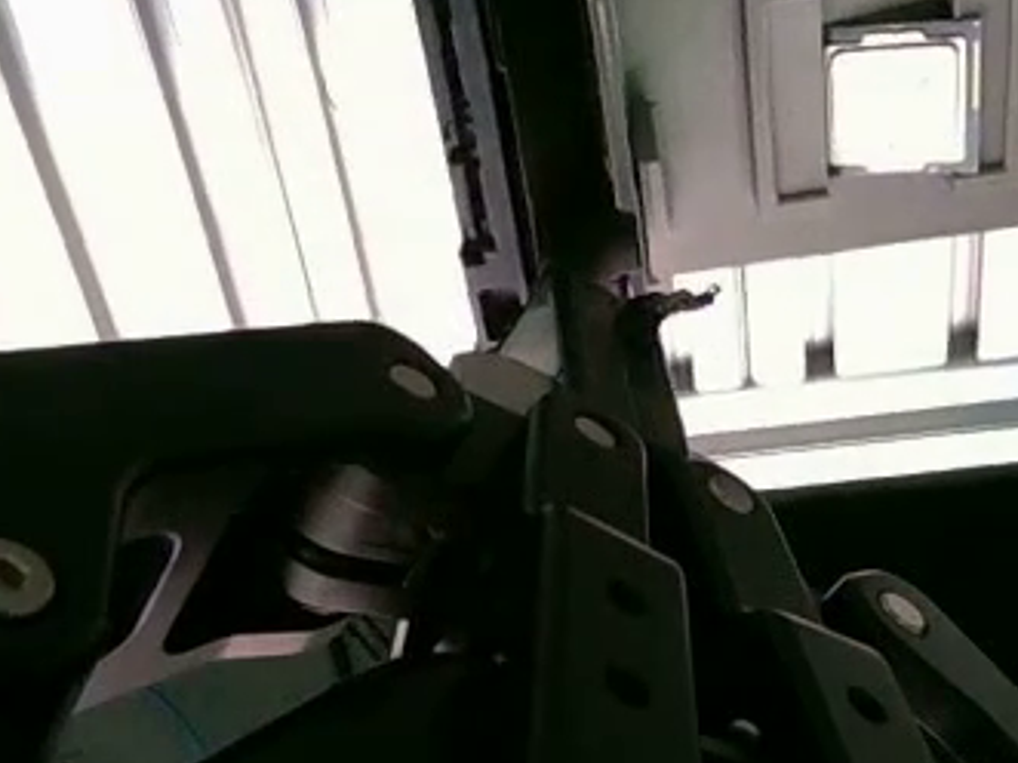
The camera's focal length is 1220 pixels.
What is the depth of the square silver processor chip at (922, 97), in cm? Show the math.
Actual size ≈ 3.4 cm
Edges: (829, 100), (980, 96)
Apparent size = √((980 − 829)² + (100 − 96)²) = 151 px
Distance from the camera = focal length × actual size ÷ apparent size = 1220 × 3.4 ÷ 151 = 27.5 cm
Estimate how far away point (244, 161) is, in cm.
31.9
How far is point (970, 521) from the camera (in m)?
1.29
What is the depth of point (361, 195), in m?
0.32
